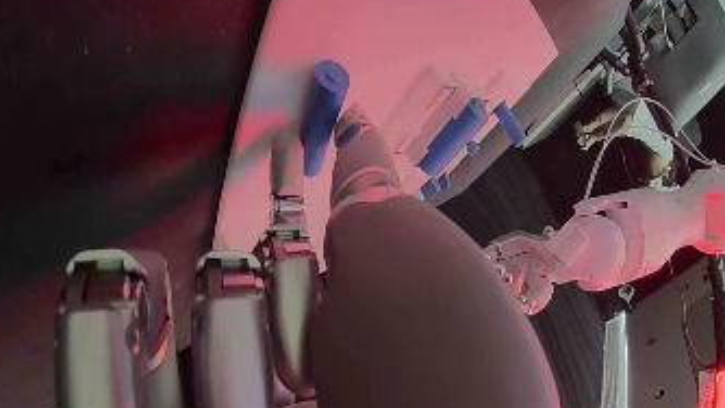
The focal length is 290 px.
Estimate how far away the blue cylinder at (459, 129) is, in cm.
19.4
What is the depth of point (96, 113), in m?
0.07
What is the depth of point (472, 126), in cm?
18.8
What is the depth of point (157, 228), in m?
0.13
